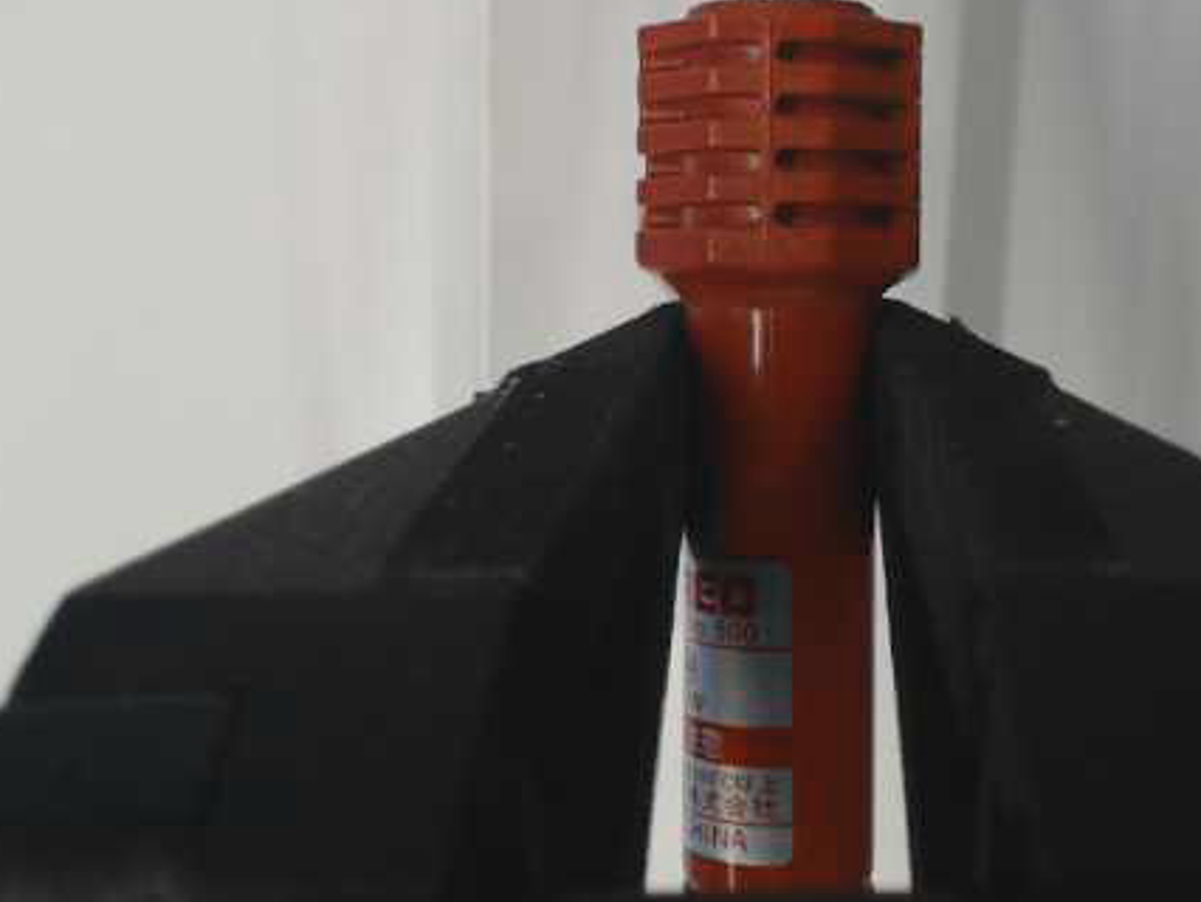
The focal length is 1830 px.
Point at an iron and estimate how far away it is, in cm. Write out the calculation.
Position in the image: (776, 297)
Edge pixels: (638, 228), (917, 228)
Apparent size = 917 - 638 = 279 px
True size ≈ 2.3 cm
Depth = focal length · true size / apparent size = 1830 · 2.3 / 279 = 15.1 cm
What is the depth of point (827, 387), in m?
0.150
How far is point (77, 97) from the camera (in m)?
0.213
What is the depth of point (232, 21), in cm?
21.3
